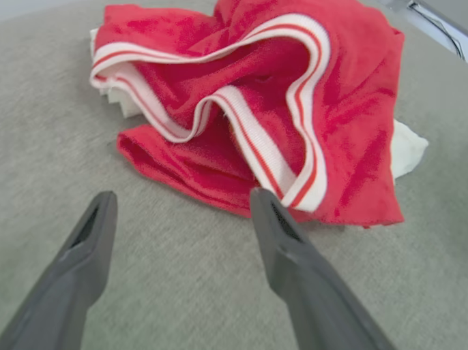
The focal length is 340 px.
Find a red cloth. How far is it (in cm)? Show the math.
Location: (259, 82)
Edges: (131, 97), (396, 97)
Span in pixels = 396 - 131 = 265 px
Physical span: about 15.5 cm
Depth = focal length * physical span / span in pixels = 340 * 15.5 / 265 = 19.9 cm
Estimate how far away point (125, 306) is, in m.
0.151
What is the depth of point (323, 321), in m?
0.066
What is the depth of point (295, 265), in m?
0.077
